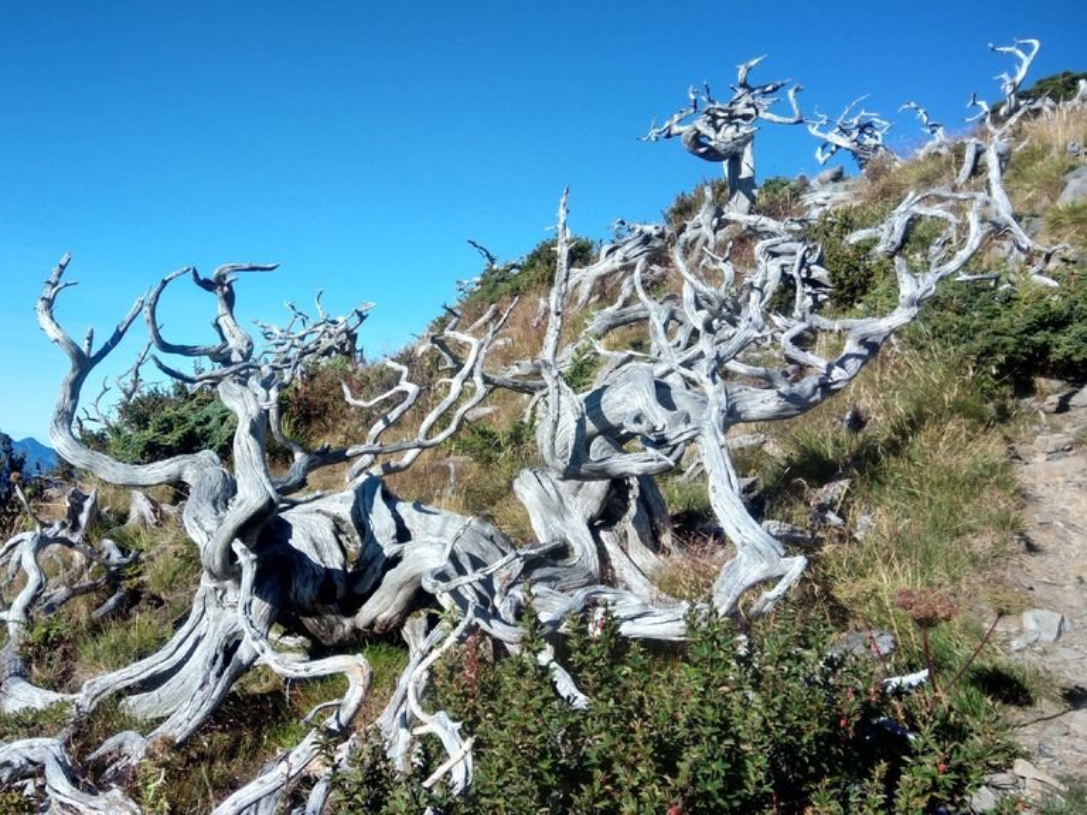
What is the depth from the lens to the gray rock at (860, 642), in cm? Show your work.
Edge pixels: (834, 641), (896, 645)
Physical size across the view ≈ 31.9 cm
Apparent size = √((896 - 834)² + (645 - 641)²) = 62 px
Focal length ≈ 810 px
Depth = focal length · physical size / apparent size = 810 · 31.9 / 62 = 416.8 cm
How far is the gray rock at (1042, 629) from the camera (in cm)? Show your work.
Edge pixels: (1012, 640), (1068, 628)
Physical size across the view ≈ 31.1 cm
Apparent size = √((1068 - 1012)² + (640 - 628)²) = 57 px
Depth = focal length · physical size / apparent size = 810 · 31.1 / 57 = 441.9 cm
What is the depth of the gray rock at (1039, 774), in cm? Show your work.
Edge pixels: (1013, 763), (1064, 788)
Physical size across the view ≈ 23.8 cm
Apparent size = √((1064 - 1013)² + (788 - 763)²) = 57 px
Depth = focal length · physical size / apparent size = 810 · 23.8 / 57 = 338.2 cm
